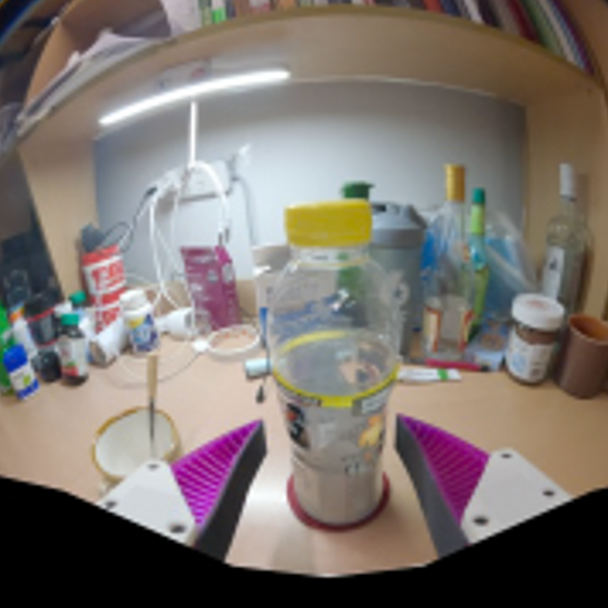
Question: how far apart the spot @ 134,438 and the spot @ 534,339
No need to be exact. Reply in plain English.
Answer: It comes to 48 centimeters.

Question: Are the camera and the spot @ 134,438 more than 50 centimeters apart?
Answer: no

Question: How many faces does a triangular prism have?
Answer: Five

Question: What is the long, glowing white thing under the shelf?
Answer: A tube light

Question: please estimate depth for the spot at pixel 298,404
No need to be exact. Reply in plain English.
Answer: The spot at pixel 298,404 sits about 15 centimeters away.

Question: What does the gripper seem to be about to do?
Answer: Grasp the clear bottle

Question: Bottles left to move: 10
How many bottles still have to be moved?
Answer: 10 bottles

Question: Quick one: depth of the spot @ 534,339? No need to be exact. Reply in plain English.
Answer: Looks like 30 centimeters.

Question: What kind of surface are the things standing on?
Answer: They are standing on a light wooden desk beneath a shelf.

